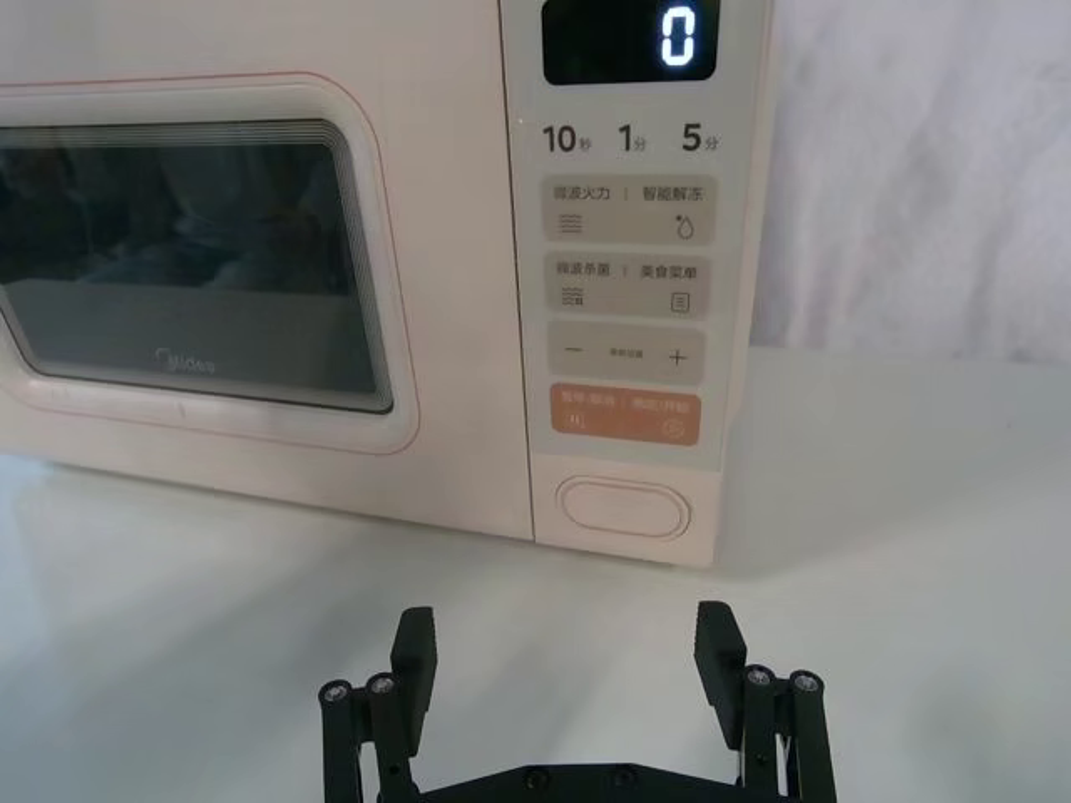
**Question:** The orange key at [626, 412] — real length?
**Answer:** 5.8 cm

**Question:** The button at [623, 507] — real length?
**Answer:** 5.7 cm

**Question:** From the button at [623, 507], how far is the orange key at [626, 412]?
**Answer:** 4.7 cm

